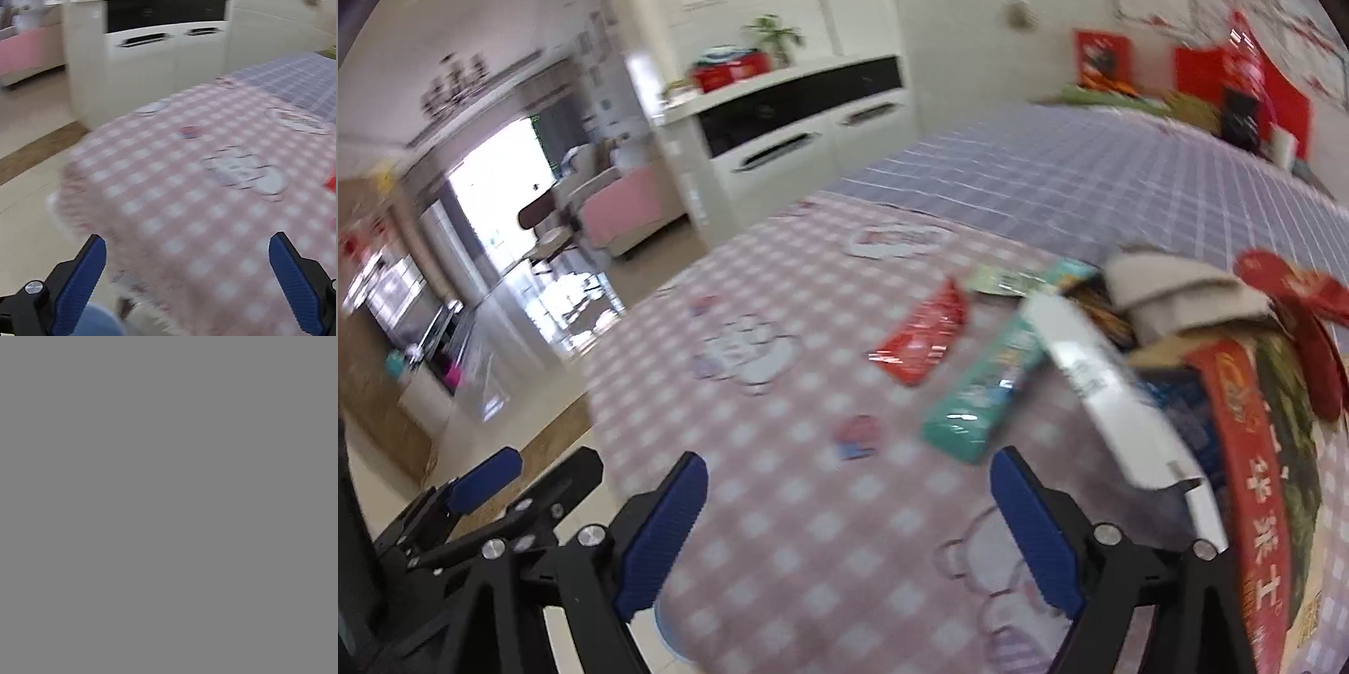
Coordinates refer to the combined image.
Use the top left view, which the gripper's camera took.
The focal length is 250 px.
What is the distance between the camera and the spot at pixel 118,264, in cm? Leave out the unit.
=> 29.1
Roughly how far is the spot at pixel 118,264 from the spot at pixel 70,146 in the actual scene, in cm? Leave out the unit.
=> 130.7
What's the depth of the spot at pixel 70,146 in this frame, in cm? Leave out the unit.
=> 145.3
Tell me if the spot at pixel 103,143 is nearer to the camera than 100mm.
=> No.
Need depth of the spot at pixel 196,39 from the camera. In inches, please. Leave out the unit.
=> 50.5
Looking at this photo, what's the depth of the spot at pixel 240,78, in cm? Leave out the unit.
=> 42.8
